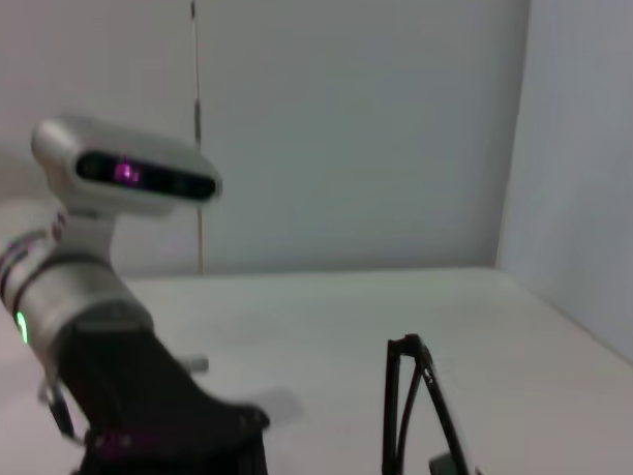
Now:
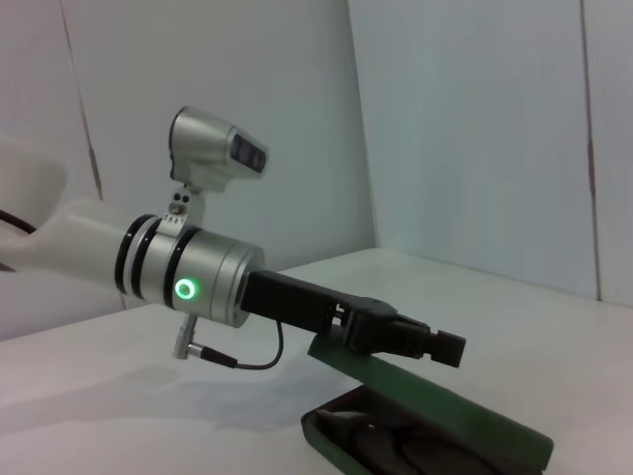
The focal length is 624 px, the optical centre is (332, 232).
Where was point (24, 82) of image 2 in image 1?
[130, 7]
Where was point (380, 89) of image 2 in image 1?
[547, 89]
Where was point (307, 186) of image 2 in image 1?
[427, 183]
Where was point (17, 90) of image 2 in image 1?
[120, 15]
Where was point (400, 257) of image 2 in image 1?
[514, 293]
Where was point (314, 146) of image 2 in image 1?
[448, 138]
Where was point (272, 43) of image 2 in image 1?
[429, 7]
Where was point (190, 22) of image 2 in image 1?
out of view
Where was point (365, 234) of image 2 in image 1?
[481, 249]
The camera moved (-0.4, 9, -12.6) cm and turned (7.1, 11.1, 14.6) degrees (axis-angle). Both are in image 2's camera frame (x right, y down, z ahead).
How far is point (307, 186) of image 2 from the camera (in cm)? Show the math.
Match in image 1: (427, 183)
Lens distortion: small
Corrected for the turn = (427, 183) rotated by (-7.1, -11.1, -14.6) degrees = (301, 253)
Parallax in y = 253 - 186 = 67 px
Pixels from centre = 253 - 232 = 21 px
Depth = (focal length × move down - pixels from centre × move ahead) / parallax = (624 × 9 - 21 × (-12.6)) / 67 = (5616 - (-264.6)) / 67 = 5880.6 / 67 = 87.8 cm
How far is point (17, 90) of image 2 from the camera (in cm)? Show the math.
Match in image 1: (120, 15)
Lens distortion: small
Corrected for the turn = (120, 15) rotated by (-7.1, -11.1, -14.6) degrees = (-59, 161)
Parallax in x = -59 - 17 = -76 px
Pixels from centre = -59 - 332 = -391 px
Depth = (focal length × move right - pixels from centre × move ahead) / parallax = (624 × (-0.4) - (-391) × (-12.6)) / (-76) = (-249.6 - 4926.6) / (-76) = -5176.2 / (-76) = 68.1 cm
